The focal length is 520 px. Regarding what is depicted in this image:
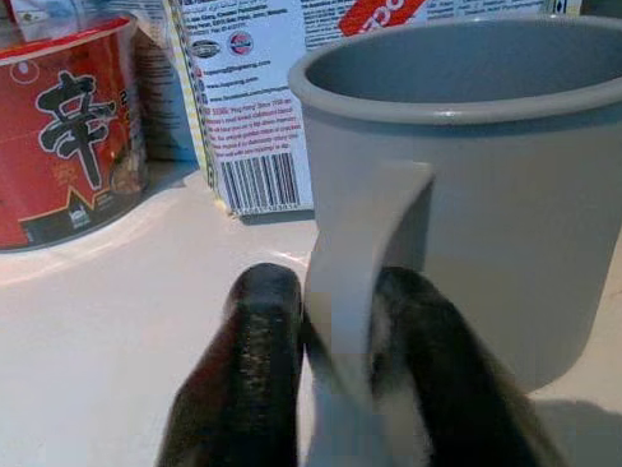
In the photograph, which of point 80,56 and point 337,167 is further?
point 80,56

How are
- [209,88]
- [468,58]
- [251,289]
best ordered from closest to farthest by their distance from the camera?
1. [251,289]
2. [468,58]
3. [209,88]

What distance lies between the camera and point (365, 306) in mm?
87

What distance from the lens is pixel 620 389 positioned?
127 millimetres

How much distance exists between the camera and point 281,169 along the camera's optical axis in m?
0.20

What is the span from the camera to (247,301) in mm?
81

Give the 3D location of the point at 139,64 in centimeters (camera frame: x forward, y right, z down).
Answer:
(26.9, -9.0, -8.8)

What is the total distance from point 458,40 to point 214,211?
5.17 inches

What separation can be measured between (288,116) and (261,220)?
0.166 feet

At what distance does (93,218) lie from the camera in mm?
234

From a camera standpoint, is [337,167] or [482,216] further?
[337,167]

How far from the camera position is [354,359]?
0.279 ft

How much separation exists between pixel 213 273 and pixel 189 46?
0.08 m

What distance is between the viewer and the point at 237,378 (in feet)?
0.21

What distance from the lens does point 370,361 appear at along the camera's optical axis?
0.08 m

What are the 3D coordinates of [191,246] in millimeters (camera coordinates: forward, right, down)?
(213, -49, 6)

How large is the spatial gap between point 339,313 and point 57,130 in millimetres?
172

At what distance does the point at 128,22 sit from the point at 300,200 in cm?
11.7

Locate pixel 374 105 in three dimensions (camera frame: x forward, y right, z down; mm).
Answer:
(97, 12, -24)

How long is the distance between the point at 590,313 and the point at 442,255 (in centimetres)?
4.6

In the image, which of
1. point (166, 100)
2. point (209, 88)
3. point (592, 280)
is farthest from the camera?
point (166, 100)

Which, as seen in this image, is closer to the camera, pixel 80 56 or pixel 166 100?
pixel 80 56

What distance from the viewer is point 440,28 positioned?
153mm
